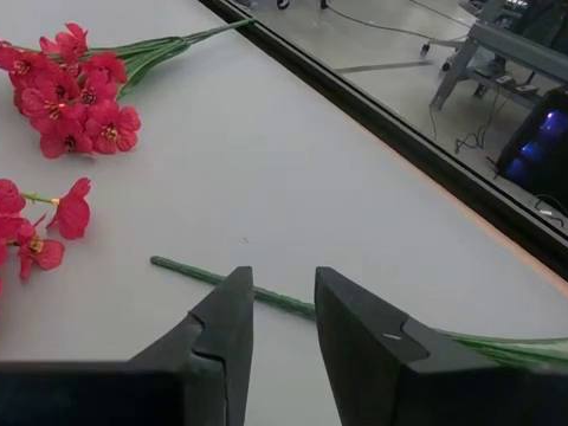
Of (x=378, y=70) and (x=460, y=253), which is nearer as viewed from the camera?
(x=460, y=253)

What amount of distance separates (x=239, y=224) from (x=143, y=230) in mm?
55

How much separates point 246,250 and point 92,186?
10.1 centimetres

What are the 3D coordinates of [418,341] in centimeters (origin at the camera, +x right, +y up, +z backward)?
(2.2, -2.2, -6.6)

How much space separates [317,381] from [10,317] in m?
0.136

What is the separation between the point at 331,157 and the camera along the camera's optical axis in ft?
0.989

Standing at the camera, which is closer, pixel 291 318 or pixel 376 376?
pixel 376 376

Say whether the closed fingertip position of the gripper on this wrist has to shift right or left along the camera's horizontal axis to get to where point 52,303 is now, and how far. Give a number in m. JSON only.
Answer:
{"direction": "left", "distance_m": 0.105}

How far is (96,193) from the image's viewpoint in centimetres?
21.6

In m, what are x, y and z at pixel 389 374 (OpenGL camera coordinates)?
(0.017, -0.026, -0.063)

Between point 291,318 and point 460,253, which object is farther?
point 460,253

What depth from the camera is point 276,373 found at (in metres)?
0.165

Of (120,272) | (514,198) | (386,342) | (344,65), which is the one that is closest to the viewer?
(386,342)

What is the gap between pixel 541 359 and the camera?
0.653 ft

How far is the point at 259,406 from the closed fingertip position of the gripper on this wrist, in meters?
0.074

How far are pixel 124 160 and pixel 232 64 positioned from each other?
189 millimetres

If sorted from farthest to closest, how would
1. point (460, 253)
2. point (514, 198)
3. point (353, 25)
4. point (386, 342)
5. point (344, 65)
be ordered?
point (353, 25) → point (344, 65) → point (514, 198) → point (460, 253) → point (386, 342)

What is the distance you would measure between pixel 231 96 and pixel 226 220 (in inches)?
6.13

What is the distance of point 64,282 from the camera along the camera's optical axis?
0.171 metres

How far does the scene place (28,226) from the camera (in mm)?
162

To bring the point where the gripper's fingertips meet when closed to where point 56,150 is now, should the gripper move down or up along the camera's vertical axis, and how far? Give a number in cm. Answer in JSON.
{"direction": "up", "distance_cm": 5.8}

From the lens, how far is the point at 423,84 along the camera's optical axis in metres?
2.918

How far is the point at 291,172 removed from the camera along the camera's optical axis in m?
0.277

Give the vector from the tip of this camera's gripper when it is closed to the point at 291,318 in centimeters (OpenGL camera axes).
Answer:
(0.3, -3.3, -7.8)

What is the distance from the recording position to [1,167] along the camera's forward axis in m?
0.212

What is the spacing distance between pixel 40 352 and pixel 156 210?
0.315ft

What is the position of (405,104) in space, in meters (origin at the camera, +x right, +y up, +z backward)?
(0.783, 0.707, -2.575)
